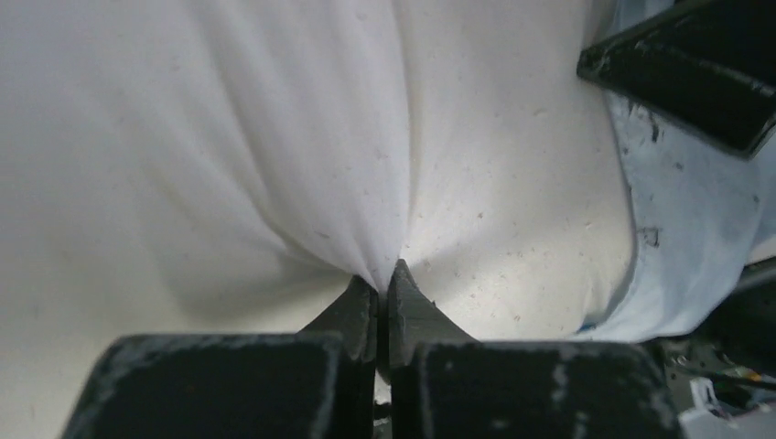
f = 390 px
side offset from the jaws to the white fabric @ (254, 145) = 47 mm to the left
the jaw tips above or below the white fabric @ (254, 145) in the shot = below
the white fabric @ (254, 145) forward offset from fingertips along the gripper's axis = 31 mm
